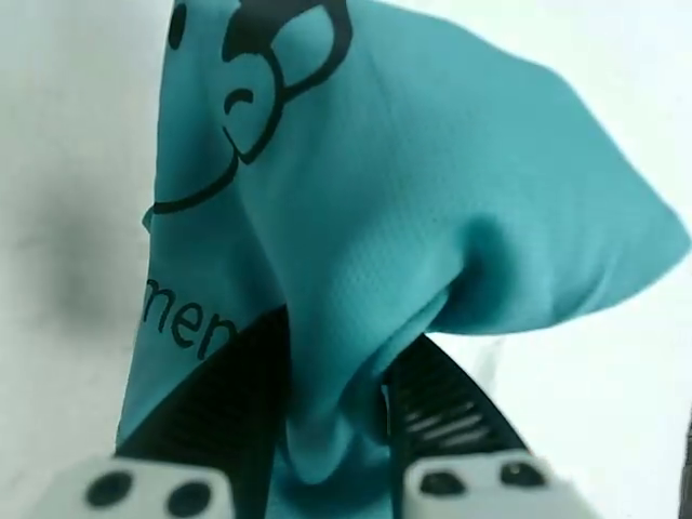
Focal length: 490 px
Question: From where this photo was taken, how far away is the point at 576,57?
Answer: ~332 mm

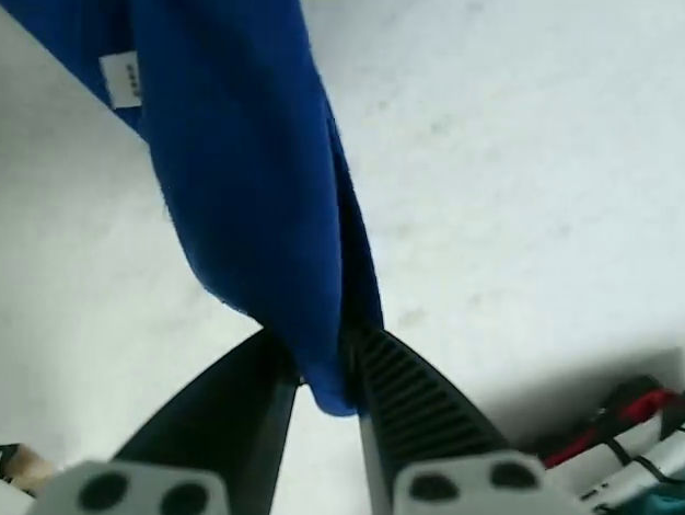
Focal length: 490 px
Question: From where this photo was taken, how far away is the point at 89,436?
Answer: ~246 mm

